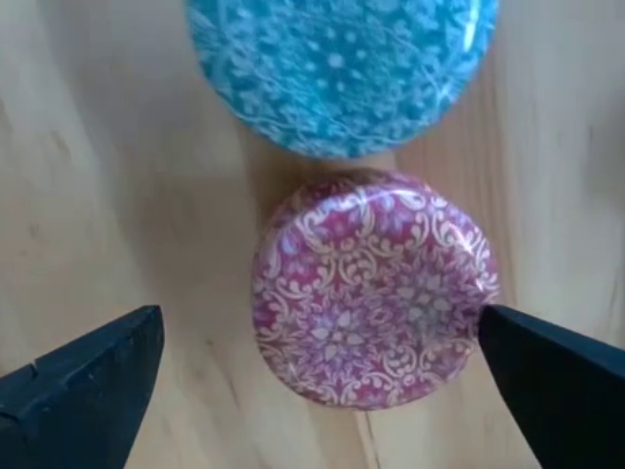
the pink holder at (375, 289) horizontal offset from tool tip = right 0.4 in
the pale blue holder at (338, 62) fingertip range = 2.3 in
